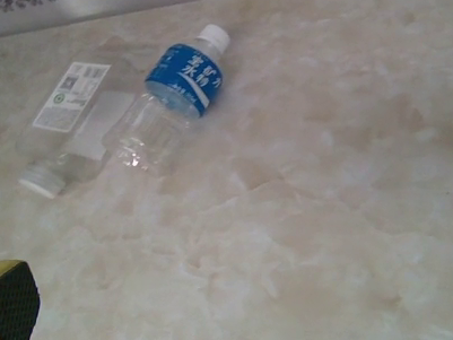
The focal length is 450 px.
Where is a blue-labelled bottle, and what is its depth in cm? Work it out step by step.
Location: (184, 84)
Endpoints: (128, 165), (222, 28)
Apparent size = √((222 - 128)² + (165 - 28)²) = 166 px
Real size ≈ 16.4 cm
Depth = focal length × real size / apparent size = 450 × 16.4 / 166 = 44.5 cm
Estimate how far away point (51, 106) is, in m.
0.46
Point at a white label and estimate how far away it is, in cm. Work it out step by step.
Location: (59, 115)
Endpoints: (49, 129), (92, 63)
Apparent size = √((92 - 49)² + (129 - 63)²) = 79 px
Real size ≈ 8.3 cm
Depth = focal length × real size / apparent size = 450 × 8.3 / 79 = 47.3 cm
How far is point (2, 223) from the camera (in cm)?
46.4
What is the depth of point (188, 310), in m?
0.34
